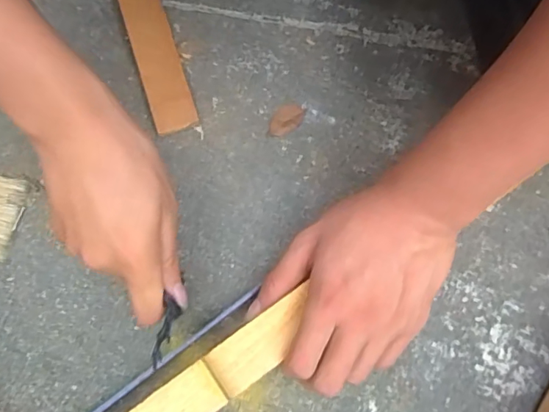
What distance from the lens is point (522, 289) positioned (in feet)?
1.29

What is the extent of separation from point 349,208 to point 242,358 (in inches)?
4.72

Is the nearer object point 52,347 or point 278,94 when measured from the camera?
point 52,347

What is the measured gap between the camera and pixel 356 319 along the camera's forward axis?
304 millimetres

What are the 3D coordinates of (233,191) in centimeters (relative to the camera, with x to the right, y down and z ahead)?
(-3.5, -1.2, 40.0)

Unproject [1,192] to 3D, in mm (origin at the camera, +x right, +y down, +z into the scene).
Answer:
(-222, -12, 373)

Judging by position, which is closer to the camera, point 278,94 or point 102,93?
point 102,93

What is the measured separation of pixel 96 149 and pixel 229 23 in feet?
0.77

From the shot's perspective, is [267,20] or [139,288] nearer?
[139,288]

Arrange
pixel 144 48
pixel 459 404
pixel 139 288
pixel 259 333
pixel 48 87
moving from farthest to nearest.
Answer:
pixel 144 48, pixel 459 404, pixel 259 333, pixel 139 288, pixel 48 87

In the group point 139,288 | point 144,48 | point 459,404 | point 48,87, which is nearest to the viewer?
point 48,87

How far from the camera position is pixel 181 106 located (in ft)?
1.34

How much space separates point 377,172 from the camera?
419mm

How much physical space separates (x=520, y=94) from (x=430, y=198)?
76 millimetres

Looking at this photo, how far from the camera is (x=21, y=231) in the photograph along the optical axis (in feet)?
1.23

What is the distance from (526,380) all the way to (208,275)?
24.1cm

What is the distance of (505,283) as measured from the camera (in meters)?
0.39

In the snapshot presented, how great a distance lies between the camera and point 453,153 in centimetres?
27.3

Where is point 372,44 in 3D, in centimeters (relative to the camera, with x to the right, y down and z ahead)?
(8.7, -14.6, 46.2)

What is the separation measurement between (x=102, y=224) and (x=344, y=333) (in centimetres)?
16.1

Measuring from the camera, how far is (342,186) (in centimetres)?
41.1

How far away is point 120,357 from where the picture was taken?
351mm

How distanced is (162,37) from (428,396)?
35.9 cm
